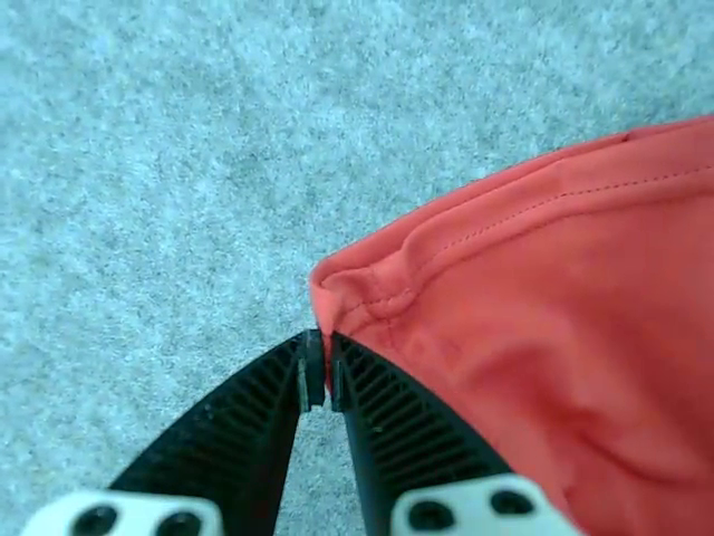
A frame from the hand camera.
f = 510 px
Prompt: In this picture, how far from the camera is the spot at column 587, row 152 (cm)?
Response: 15.6 cm

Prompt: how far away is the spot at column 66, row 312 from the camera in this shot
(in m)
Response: 0.184 m

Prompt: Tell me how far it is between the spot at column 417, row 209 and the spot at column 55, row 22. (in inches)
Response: 5.3 in

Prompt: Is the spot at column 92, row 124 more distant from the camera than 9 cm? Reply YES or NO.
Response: YES

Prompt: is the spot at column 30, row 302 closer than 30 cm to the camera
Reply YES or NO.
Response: YES

